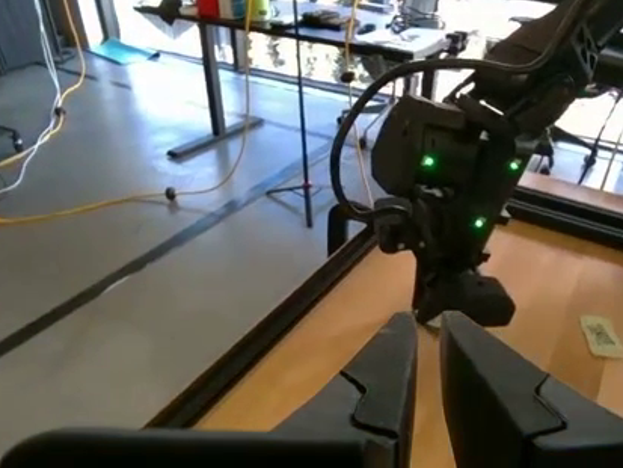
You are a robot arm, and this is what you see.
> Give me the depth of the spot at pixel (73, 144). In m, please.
About 3.144 m from the camera.
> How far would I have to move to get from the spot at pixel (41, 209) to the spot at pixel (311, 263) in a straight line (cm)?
About 136.1 cm, straight-line.
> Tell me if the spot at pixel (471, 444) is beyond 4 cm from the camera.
yes
